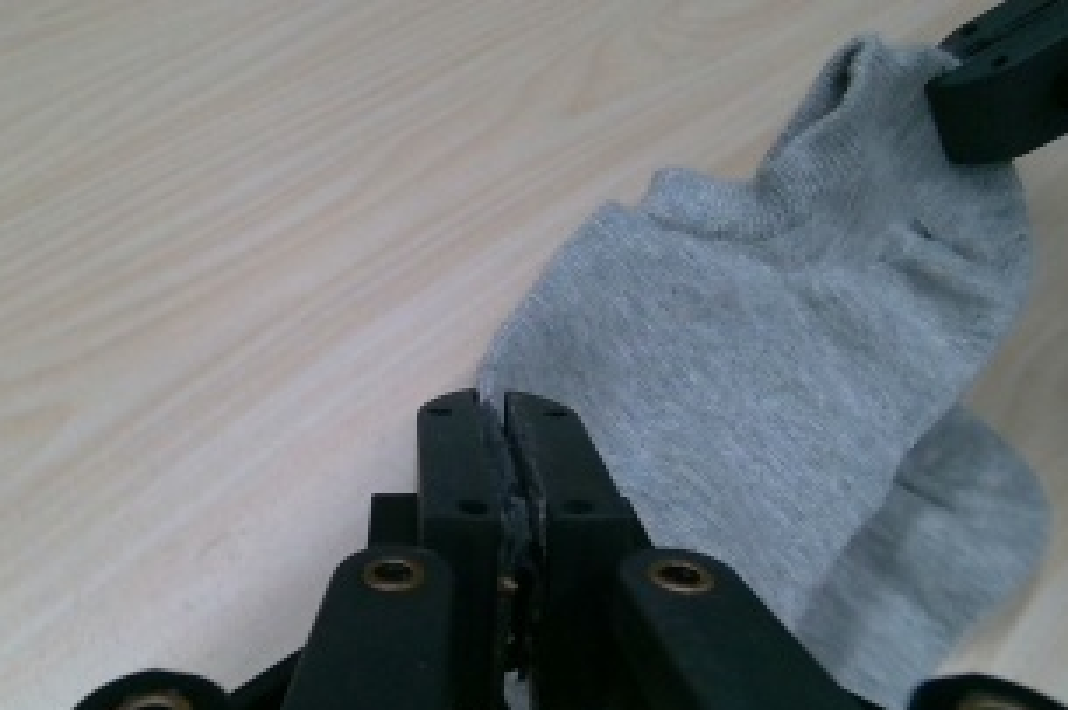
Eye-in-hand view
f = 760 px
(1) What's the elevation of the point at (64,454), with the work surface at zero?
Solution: approx. 0.0 centimetres
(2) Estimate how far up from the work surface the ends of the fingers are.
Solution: approx. 6.8 centimetres
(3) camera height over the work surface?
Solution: approx. 16.6 centimetres
